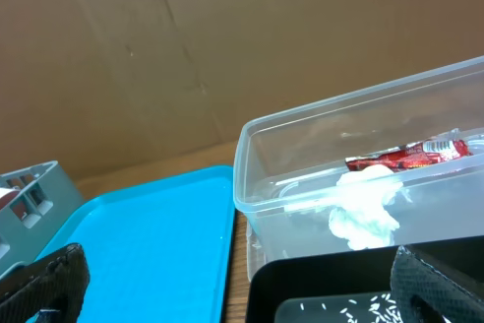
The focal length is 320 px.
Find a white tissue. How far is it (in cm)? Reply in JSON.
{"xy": [362, 224], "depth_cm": 26.9}
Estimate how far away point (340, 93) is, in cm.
58.3
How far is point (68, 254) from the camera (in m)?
0.086
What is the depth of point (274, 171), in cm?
43.7
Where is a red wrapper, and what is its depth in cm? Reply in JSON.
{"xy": [419, 155], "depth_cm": 36.0}
